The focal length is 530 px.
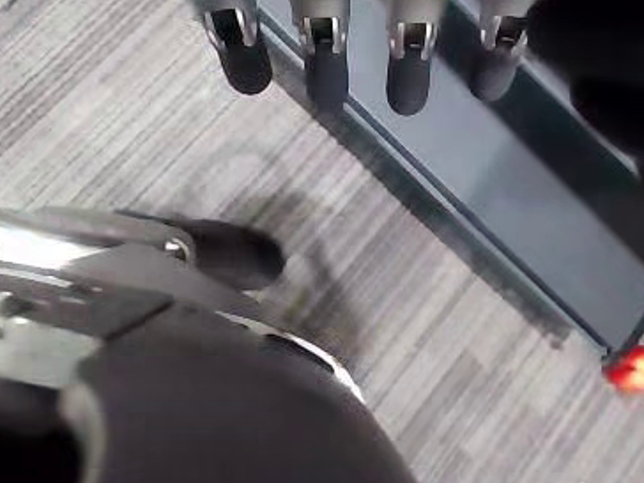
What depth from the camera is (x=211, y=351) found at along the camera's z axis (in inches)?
5.93

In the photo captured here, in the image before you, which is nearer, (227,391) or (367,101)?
(227,391)

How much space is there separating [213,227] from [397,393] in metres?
0.26

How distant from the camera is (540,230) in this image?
0.46m

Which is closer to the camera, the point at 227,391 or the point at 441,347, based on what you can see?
the point at 227,391

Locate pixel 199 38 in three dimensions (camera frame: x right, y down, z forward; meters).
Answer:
(-0.123, -0.208, 0.564)

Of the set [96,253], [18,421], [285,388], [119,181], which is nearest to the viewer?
[18,421]

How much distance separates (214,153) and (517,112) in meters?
0.30

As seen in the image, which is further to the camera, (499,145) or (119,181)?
(119,181)

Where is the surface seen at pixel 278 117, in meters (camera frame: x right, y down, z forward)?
(-0.043, -0.131, 0.574)

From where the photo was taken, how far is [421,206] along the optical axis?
589 millimetres

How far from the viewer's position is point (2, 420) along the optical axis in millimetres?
119

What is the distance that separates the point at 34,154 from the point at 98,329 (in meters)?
0.46

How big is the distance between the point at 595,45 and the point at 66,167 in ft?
1.84

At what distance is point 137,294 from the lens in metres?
0.20

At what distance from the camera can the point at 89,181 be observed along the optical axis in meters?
0.55

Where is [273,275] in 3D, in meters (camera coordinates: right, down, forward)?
(-0.048, 0.034, 0.571)

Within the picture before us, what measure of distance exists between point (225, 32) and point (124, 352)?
0.08 meters

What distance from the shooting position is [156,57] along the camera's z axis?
55.9 centimetres

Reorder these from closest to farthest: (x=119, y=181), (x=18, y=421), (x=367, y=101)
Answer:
1. (x=18, y=421)
2. (x=367, y=101)
3. (x=119, y=181)

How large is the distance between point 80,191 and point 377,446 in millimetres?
486

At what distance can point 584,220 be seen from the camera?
46.9 cm

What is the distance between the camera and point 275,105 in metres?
0.57
